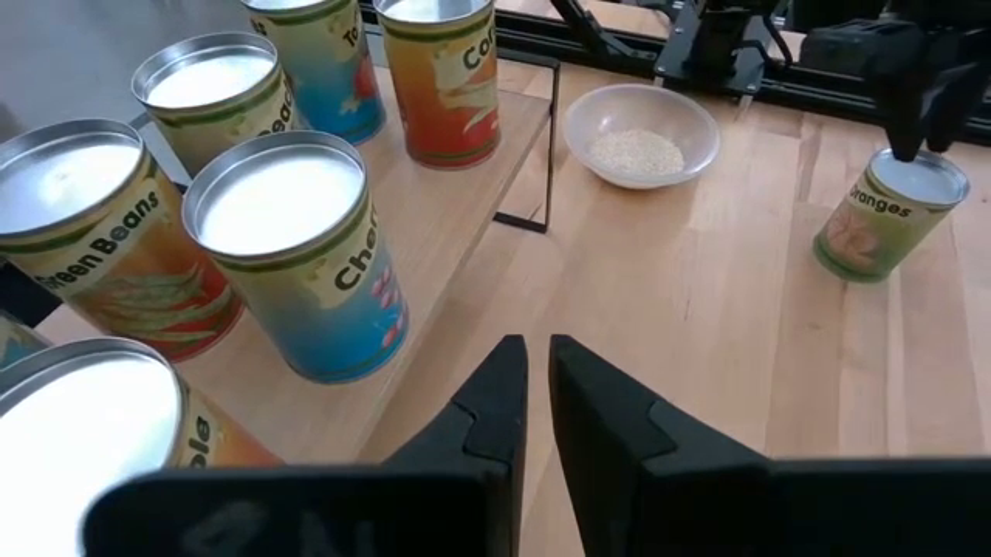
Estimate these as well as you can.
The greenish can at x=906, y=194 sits 411 mm from the gripper's fingertips.
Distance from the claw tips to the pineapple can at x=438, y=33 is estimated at 218 mm.
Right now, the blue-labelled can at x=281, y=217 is 121 mm from the gripper tips.
